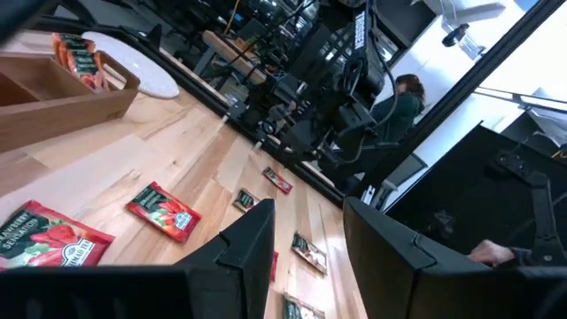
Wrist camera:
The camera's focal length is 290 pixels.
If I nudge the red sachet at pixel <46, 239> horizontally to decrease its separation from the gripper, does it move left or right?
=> Right
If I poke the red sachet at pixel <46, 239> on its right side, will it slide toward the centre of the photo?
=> No
